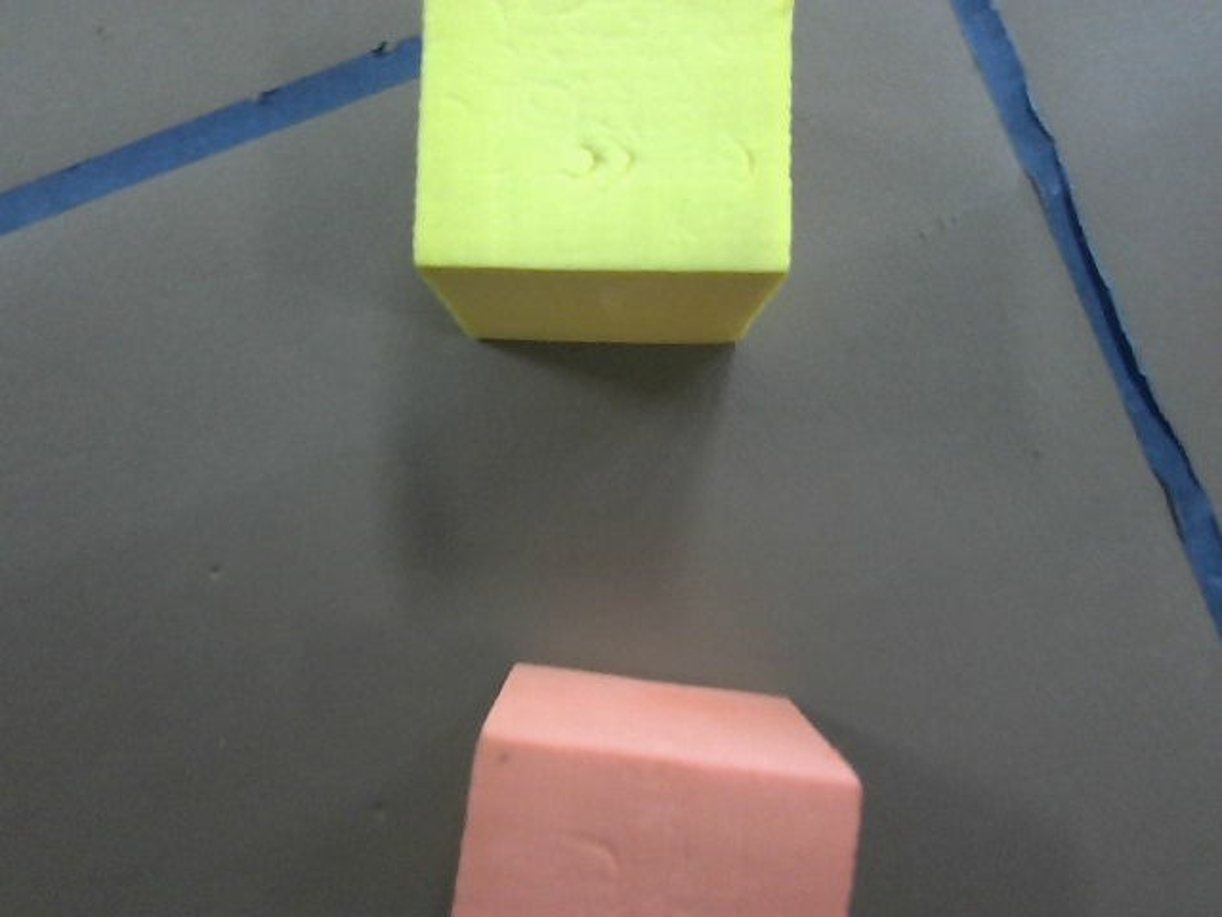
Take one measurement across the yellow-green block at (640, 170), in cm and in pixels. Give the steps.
Physical size: about 6.3 cm
Opposite edges: (419, 169), (790, 172)
Size in pixels = sqrt((790 - 419)^2 + (172 - 169)^2) = 371 px
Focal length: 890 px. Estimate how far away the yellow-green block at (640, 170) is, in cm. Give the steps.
Depth = focal length * physical size / size in pixels = 890 * 6.3 / 371 = 15.1 cm
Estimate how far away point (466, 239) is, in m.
0.15
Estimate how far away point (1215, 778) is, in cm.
20.7
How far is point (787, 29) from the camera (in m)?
0.15
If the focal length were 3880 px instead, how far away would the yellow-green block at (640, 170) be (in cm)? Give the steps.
Depth = focal length * physical size / size in pixels = 3880 * 6.3 / 371 = 65.9 cm
